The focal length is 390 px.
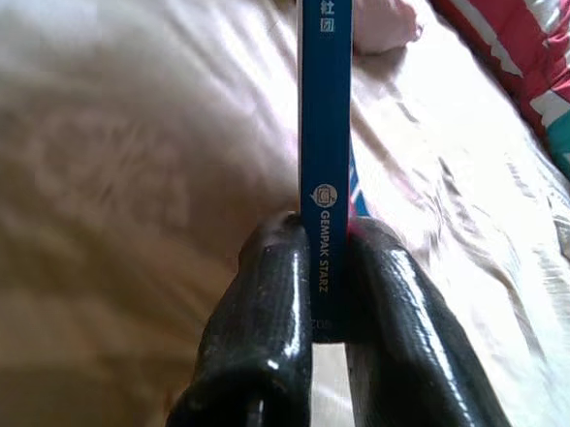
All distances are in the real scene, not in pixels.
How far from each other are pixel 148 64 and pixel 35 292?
0.094 metres

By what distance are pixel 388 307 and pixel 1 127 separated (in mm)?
117

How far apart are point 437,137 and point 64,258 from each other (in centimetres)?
33.9

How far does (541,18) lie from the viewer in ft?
2.498

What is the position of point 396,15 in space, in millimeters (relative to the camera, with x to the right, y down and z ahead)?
(99, -177, 338)

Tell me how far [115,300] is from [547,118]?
35.46 inches

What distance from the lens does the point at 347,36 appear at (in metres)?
0.083

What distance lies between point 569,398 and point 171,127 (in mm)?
335

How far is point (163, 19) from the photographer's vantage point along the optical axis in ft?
0.543

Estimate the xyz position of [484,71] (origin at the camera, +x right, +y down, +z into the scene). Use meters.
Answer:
(0.395, -0.283, 0.755)

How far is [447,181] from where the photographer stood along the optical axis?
0.328 m

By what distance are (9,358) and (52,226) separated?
0.116 feet

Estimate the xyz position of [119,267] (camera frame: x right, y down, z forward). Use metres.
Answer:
(-0.049, 0.016, 0.115)

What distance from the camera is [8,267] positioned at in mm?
100

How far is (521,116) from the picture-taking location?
784mm

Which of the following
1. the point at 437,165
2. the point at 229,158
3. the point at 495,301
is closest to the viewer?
the point at 229,158

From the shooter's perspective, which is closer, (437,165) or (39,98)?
(39,98)

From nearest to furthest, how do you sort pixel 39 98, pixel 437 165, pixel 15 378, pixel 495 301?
pixel 15 378
pixel 39 98
pixel 495 301
pixel 437 165

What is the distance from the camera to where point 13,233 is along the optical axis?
0.338 feet

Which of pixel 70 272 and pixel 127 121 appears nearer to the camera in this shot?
pixel 70 272

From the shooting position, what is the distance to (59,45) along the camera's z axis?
0.420 ft

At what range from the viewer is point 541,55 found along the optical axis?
77.2 centimetres

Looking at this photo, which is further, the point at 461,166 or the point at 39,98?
the point at 461,166
